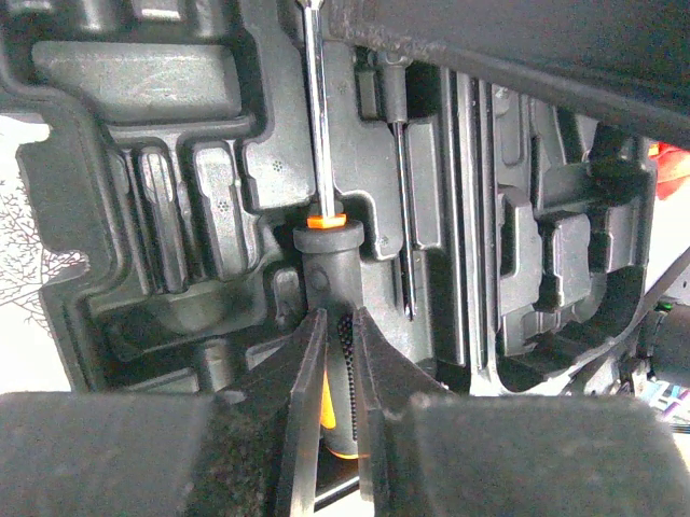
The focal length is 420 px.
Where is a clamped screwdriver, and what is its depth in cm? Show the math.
Pixel: (329, 242)
Edge pixels: (294, 229), (362, 229)
Size in pixels = 362 - 294 = 68 px
True size ≈ 2.2 cm
Depth = focal length × true size / size in pixels = 420 × 2.2 / 68 = 13.6 cm
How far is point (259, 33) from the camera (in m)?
0.118
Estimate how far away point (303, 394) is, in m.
0.075
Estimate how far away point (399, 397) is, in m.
0.074
